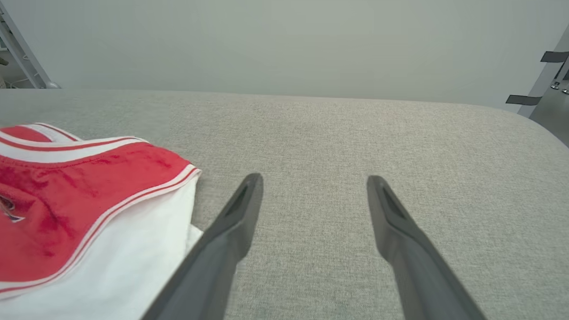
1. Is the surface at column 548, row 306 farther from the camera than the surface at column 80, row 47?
no
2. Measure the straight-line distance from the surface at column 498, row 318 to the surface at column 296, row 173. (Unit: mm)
~179 mm
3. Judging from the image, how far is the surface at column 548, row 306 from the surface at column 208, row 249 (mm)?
~221 mm
